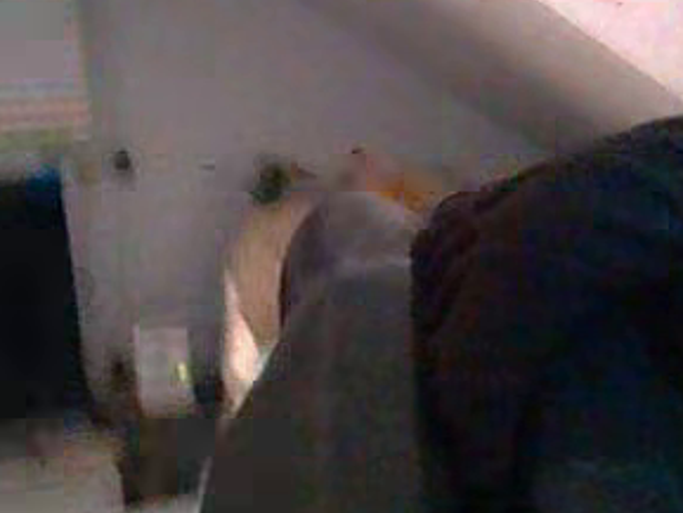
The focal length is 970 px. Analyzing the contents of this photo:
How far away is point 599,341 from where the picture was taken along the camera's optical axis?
0.066 metres

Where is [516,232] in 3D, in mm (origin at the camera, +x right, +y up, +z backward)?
(12, 2, -67)

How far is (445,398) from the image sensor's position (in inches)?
2.53

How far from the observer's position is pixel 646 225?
0.216 feet

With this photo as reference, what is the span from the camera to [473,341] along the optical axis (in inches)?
2.55

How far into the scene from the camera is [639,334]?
0.226ft

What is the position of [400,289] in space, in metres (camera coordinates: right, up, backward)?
(0.005, -0.002, -0.074)

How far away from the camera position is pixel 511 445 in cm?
6.2

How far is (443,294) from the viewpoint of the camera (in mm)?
69

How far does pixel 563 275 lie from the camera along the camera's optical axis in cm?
6.5

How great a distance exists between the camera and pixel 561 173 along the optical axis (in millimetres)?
69

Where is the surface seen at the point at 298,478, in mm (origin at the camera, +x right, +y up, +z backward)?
(-3, -14, -63)
